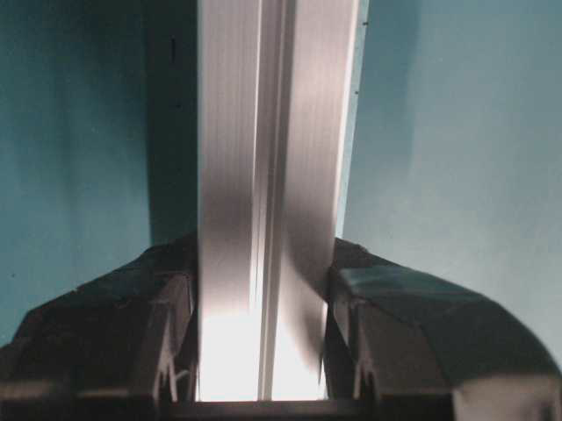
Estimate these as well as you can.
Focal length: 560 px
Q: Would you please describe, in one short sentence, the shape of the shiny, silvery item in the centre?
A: It is long and straight.
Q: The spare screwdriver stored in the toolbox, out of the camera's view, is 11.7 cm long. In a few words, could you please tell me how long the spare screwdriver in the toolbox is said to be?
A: 11.7 cm long
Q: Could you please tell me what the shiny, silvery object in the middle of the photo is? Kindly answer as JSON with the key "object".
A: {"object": "metal bar"}
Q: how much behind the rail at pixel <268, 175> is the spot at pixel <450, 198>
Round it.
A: 7 centimeters.
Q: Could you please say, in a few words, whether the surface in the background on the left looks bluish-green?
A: Yes, it does.
